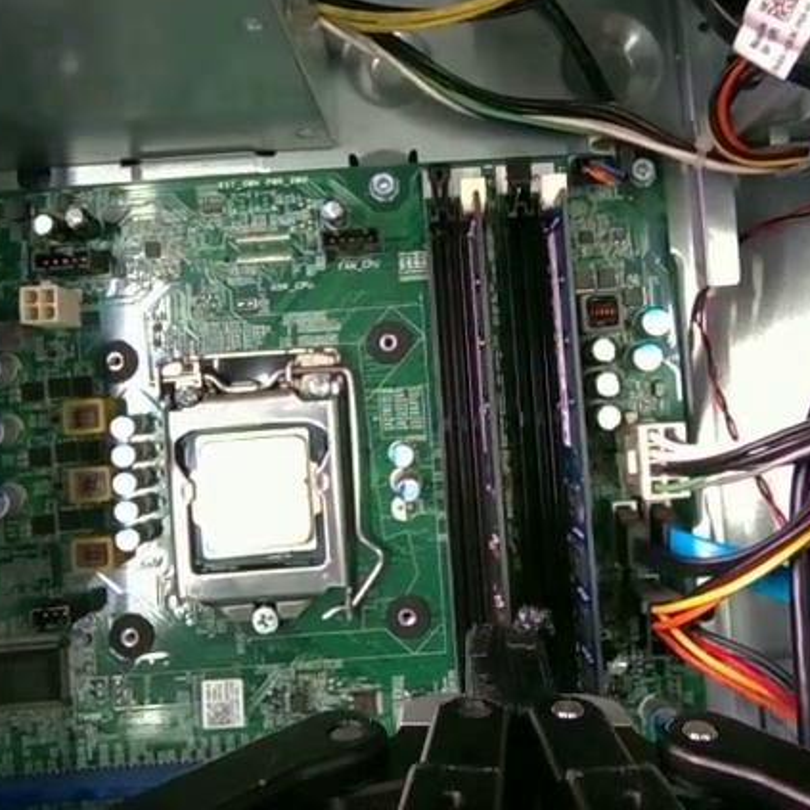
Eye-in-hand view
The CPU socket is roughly 5 centimeters across.
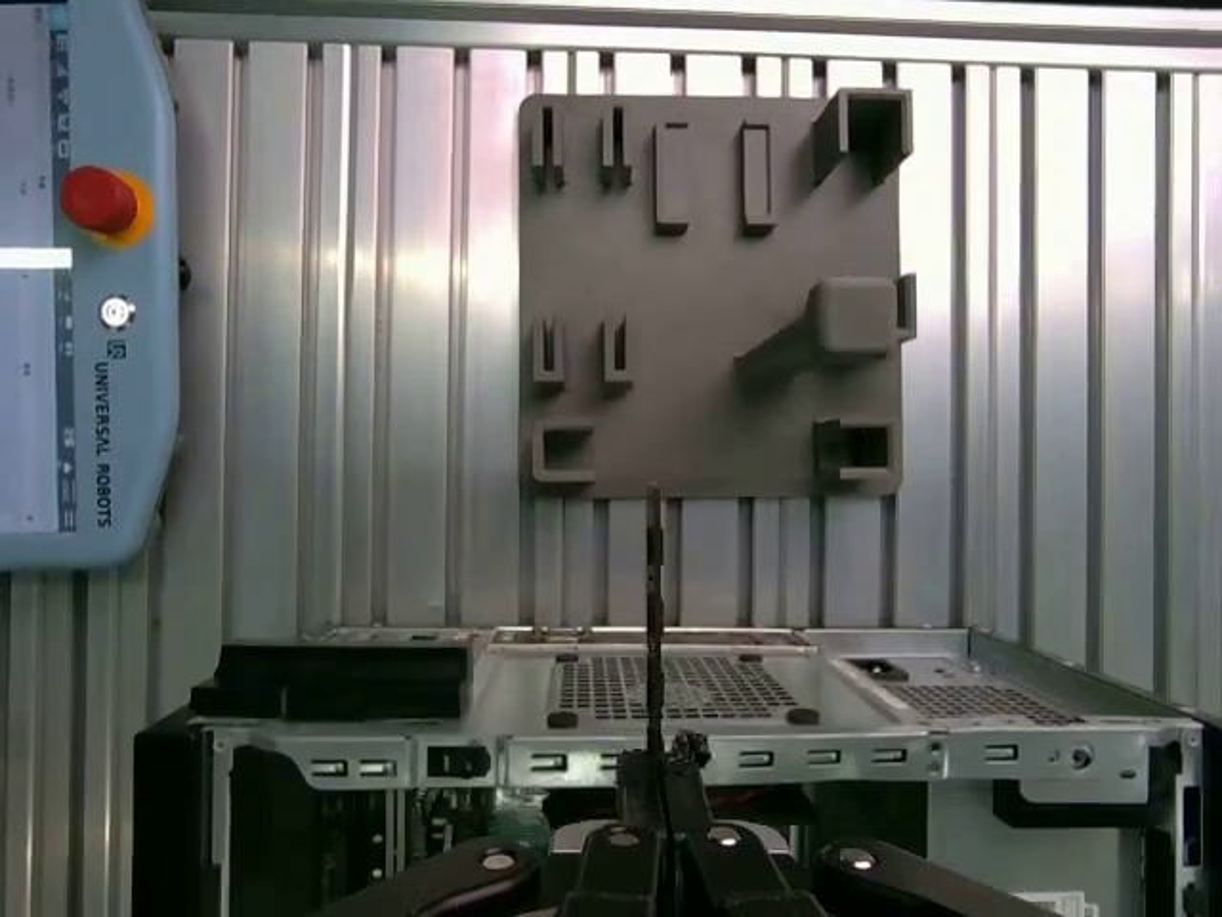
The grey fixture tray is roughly 20 centimeters across.
